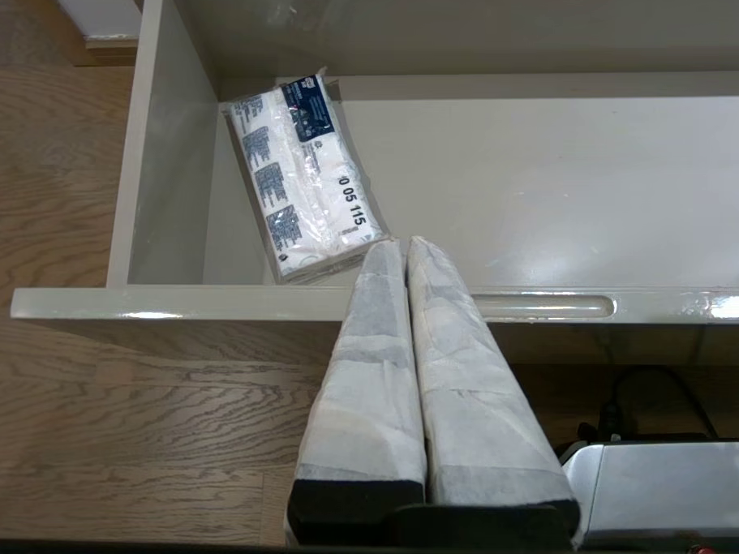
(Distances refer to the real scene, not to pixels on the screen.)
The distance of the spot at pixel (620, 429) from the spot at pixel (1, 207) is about 110.5 cm.
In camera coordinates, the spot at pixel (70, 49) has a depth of 104.5 cm.
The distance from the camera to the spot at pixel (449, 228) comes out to 52.3 cm.
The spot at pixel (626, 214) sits 52.3 cm from the camera.
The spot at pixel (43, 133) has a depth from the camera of 103.1 cm.
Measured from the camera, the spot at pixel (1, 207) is 99.2 cm away.
